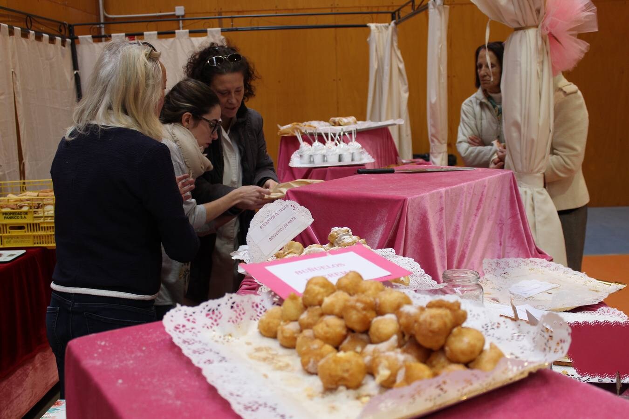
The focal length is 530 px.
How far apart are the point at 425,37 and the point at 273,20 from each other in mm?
1839

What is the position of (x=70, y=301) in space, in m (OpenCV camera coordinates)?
(-0.65, 0.25, 1.41)

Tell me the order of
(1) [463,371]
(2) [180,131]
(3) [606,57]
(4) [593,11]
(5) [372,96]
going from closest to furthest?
(1) [463,371] → (2) [180,131] → (4) [593,11] → (5) [372,96] → (3) [606,57]

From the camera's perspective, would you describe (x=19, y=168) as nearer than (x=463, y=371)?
No

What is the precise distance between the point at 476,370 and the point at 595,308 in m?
1.01

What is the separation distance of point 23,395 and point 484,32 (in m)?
5.94

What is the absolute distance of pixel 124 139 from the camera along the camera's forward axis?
1.34m

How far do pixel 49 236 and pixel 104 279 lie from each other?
4.29 feet

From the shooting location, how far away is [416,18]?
635 centimetres

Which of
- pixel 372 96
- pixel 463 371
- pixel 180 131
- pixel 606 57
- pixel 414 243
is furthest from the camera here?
pixel 606 57

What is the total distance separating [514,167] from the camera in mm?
2338

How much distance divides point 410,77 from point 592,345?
5598 millimetres

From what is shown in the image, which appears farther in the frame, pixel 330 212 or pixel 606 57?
pixel 606 57

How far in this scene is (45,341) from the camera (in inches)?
97.7

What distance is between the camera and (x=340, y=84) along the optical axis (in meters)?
6.47

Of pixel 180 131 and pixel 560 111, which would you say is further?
pixel 560 111

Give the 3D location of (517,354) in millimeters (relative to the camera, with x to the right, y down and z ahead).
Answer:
(258, 184, 676)

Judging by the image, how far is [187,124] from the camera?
1945mm

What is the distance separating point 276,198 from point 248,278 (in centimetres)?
60

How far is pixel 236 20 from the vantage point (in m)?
6.61

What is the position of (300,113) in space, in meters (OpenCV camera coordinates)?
(-0.17, -1.18, 6.54)

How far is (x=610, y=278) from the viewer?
3871mm

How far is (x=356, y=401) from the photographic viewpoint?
1.98 ft
